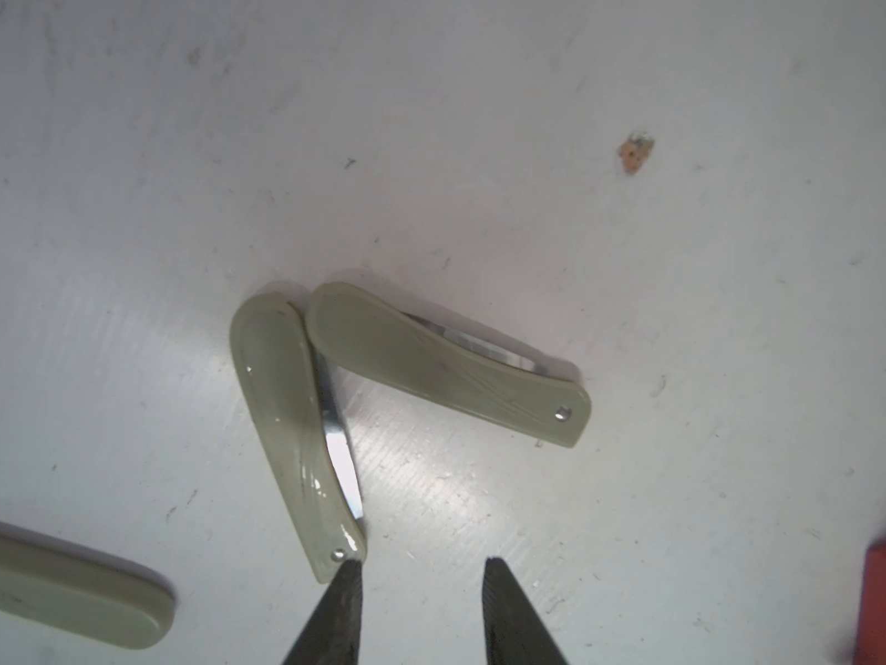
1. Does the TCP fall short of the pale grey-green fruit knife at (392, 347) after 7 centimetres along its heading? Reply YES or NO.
NO
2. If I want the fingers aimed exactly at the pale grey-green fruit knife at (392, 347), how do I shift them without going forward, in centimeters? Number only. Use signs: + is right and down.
0.0, -3.6
